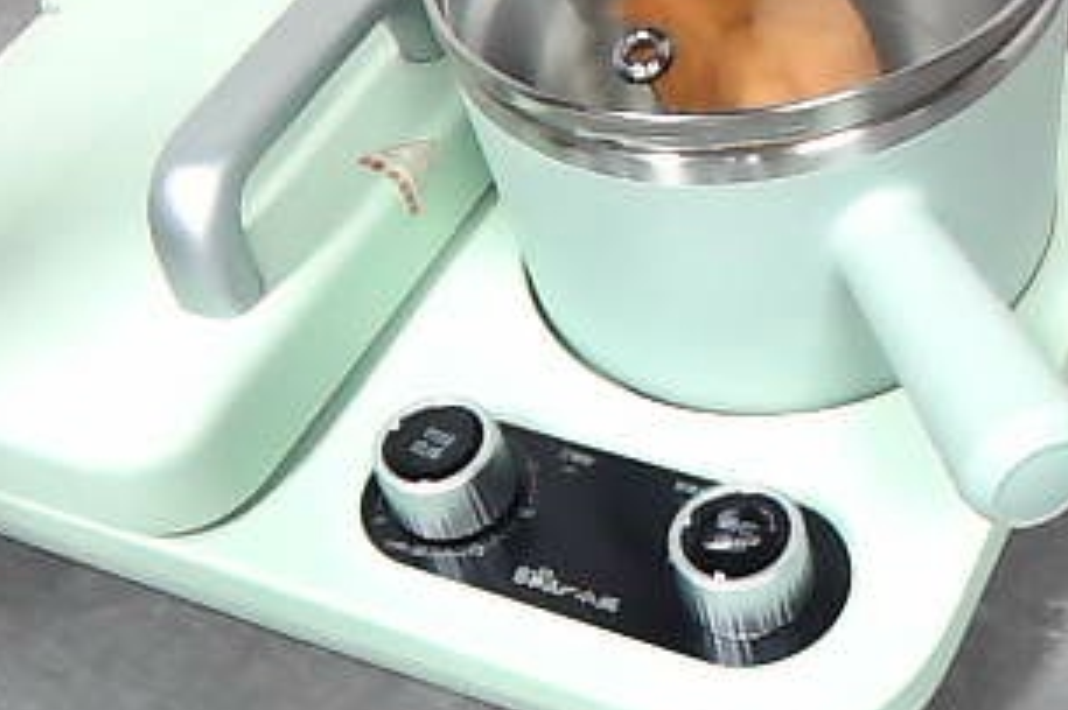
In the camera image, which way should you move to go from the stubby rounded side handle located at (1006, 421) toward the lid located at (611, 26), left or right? left
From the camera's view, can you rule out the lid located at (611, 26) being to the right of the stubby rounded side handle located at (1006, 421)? yes
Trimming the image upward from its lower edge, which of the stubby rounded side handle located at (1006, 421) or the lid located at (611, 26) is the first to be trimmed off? the stubby rounded side handle
